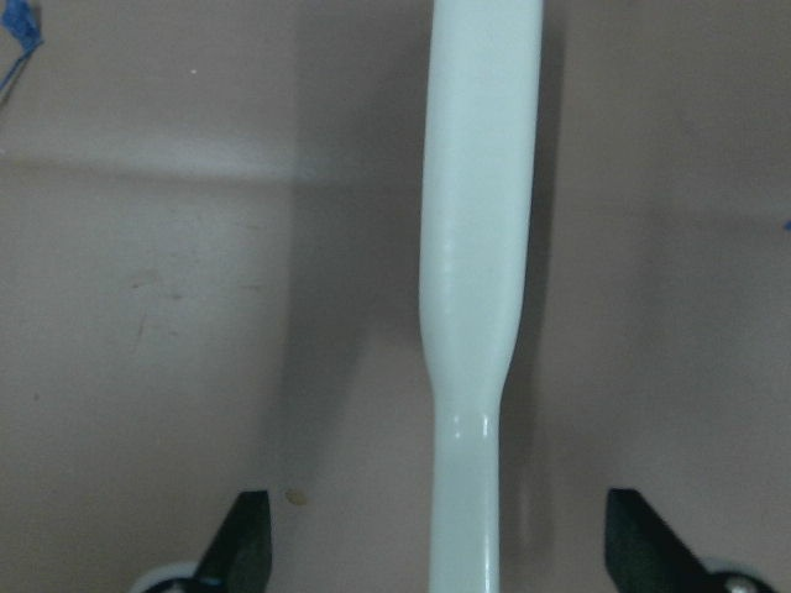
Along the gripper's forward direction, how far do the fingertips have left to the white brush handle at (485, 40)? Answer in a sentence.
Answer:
For the fingertips to be even with the white brush handle at (485, 40), the arm must advance 0.058 metres.
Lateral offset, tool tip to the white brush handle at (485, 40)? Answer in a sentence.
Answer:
The lateral move that lines the hand up with the white brush handle at (485, 40) is 0.017 metres to the right.
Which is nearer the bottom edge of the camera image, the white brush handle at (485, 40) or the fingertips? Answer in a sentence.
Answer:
The fingertips are nearer the bottom of the camera image than the white brush handle at (485, 40).
